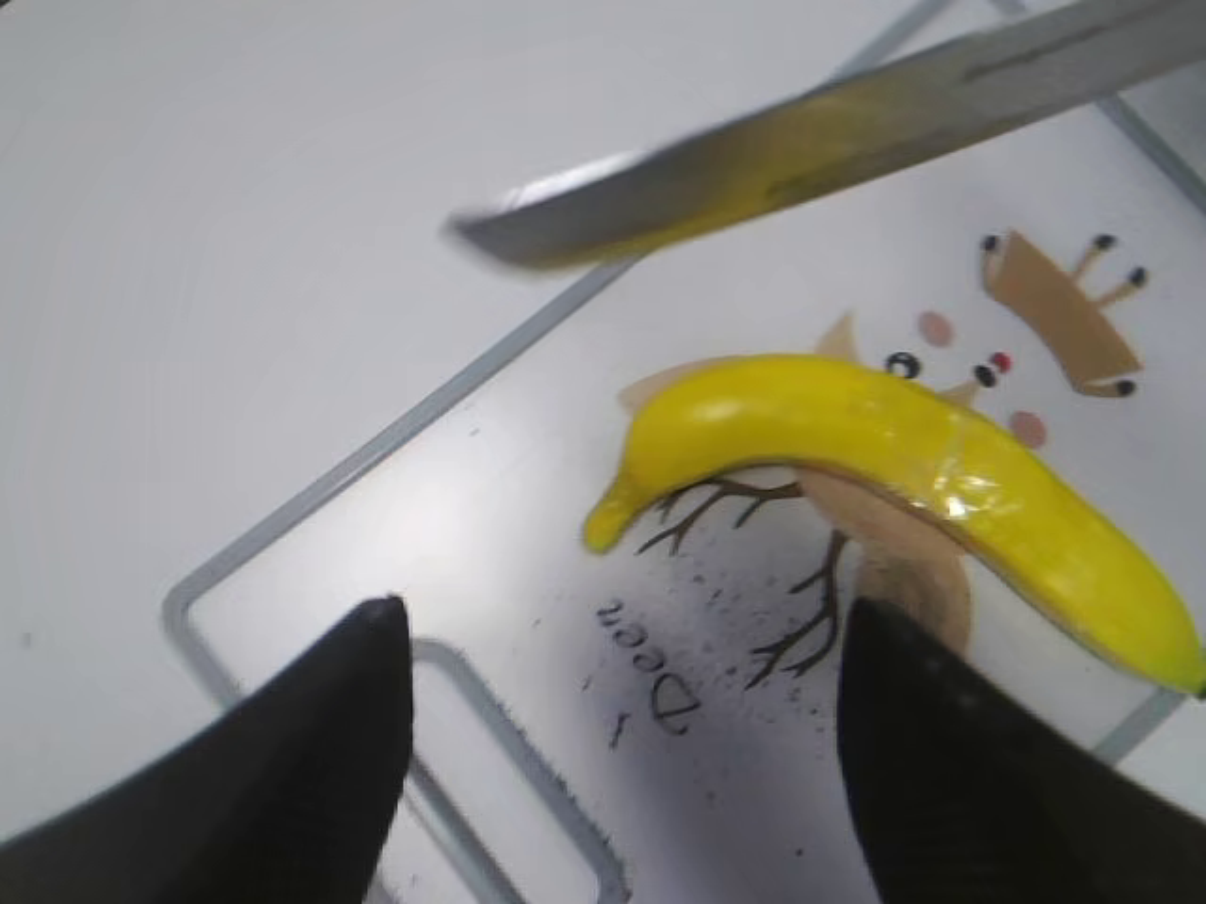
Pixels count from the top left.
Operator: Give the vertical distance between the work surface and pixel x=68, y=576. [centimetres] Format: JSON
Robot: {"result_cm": 0.0}
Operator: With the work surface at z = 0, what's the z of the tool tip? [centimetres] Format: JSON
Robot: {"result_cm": 18.0}
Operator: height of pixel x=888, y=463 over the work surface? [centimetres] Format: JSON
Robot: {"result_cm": 3.1}
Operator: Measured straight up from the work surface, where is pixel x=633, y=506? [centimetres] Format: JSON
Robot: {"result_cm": 1.6}
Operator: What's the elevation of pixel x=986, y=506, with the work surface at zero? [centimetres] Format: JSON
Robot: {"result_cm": 3.2}
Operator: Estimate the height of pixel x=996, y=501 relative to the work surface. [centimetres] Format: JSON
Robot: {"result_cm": 3.3}
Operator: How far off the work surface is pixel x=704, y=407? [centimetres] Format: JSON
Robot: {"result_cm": 3.1}
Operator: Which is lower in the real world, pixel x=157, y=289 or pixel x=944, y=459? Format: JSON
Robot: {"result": "pixel x=157, y=289"}
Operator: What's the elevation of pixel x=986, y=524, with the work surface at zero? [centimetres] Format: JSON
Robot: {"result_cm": 3.0}
